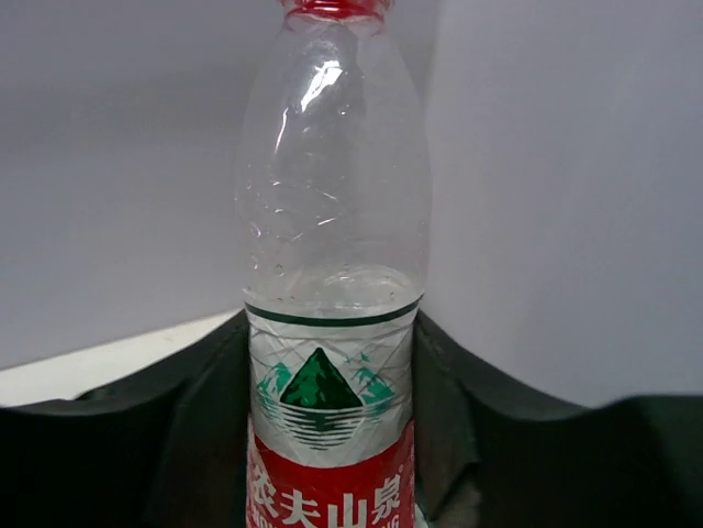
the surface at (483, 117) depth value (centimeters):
43.6
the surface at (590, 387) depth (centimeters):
38.4
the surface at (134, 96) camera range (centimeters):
42.0
